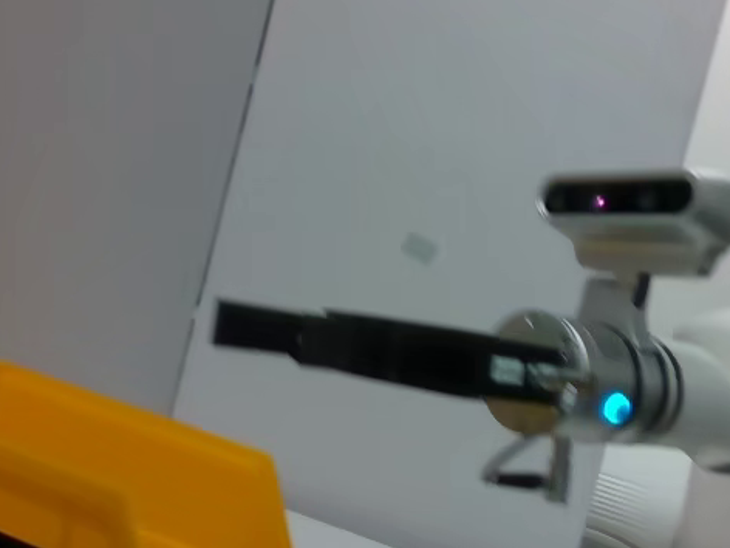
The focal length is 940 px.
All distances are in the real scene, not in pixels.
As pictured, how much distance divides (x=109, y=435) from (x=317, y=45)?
499 millimetres

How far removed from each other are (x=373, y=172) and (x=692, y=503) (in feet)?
6.594

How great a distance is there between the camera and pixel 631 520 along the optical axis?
242.6 centimetres

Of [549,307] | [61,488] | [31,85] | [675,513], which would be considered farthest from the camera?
[675,513]

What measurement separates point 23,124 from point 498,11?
445 millimetres

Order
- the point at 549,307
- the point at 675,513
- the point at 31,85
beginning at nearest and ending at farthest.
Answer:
the point at 31,85, the point at 549,307, the point at 675,513

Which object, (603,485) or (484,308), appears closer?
(484,308)

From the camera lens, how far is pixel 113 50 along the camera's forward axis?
688 mm

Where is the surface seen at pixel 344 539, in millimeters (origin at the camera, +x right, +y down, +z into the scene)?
(-18, 229, 803)

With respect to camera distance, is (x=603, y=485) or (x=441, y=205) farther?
(x=603, y=485)

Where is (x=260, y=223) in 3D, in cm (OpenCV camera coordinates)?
(-10.0, -4.8, 89.9)

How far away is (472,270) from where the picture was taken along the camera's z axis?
33.60 inches

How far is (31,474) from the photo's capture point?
14.96 inches

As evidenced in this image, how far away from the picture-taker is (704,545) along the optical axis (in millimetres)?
2537

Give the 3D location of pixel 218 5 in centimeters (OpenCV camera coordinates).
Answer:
(-12.5, -22.9, 81.7)

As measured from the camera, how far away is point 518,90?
0.856m

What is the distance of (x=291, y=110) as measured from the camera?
899mm

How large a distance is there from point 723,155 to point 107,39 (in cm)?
218.5

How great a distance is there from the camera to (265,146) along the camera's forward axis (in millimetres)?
903

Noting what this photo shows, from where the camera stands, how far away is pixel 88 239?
708 millimetres

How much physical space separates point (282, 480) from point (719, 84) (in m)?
2.073

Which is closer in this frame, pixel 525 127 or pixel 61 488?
pixel 61 488

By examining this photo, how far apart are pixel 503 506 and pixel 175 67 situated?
1.541 feet
